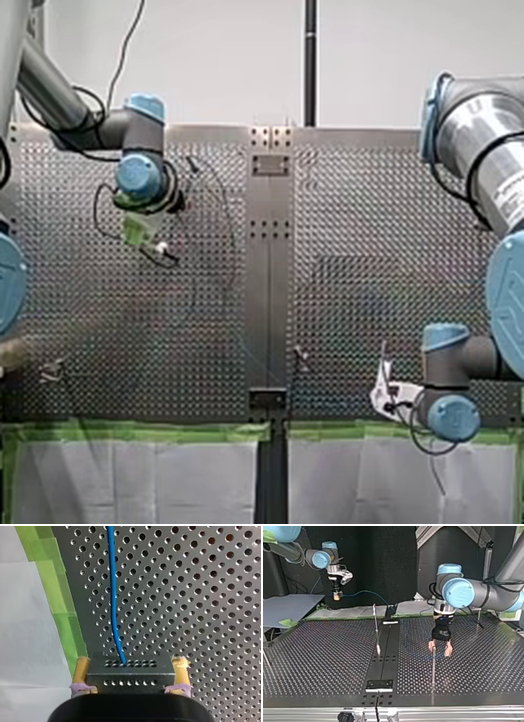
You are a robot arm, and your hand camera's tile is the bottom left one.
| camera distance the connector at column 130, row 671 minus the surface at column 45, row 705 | -38.4 cm |
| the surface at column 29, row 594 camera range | 37.5 cm |
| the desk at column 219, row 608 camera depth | 33.2 cm |
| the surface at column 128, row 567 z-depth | 32.7 cm |
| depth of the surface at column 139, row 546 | 31.1 cm |
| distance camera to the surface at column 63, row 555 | 33.4 cm |
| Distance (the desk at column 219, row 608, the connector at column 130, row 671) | 25.3 cm |
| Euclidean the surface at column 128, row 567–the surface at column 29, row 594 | 16.2 cm |
